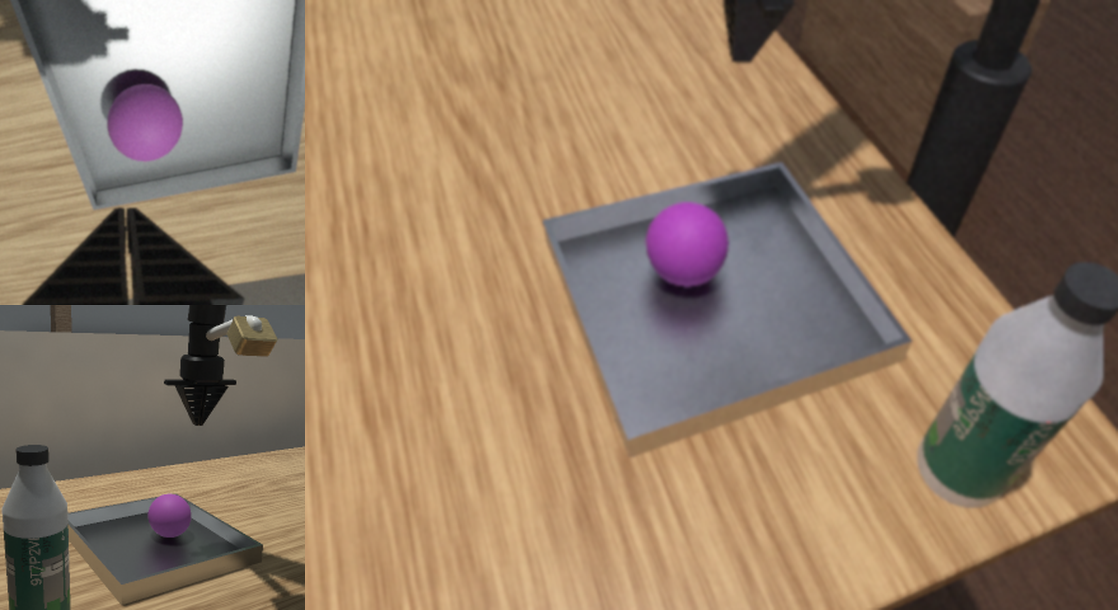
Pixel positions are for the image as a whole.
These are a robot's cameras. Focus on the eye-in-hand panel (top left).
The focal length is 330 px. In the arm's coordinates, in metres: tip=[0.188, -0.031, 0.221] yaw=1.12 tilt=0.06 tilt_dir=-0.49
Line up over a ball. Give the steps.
Ball: at (145, 123)
Where the gripper would land: (117, 71)
Error right in the picture ≈ 0.021 m
Error up in the picture ≈ -0.018 m
Picture right, in the arm's axes = (cos(yaw), sin(yaw)) = (cos(1.12), sin(1.12)) = (0.436, 0.900)
Picture up, in the arm's axes = (-sin(yaw), cos(yaw)) = (-0.900, 0.436)
Move = error right · picture right + error up · picture up = 0.021 · (0.436, 0.900) + (-0.018) · (-0.900, 0.436) = (0.025, 0.011) m
New position = tip + move = (0.188, -0.031) + (0.025, 0.011) = (0.213, -0.020) m
Distance to move = √(0.025² + 0.011²) = 0.027 m
Already lined up (within 0.02 m)? 0.027 ≥ 0.02, so no
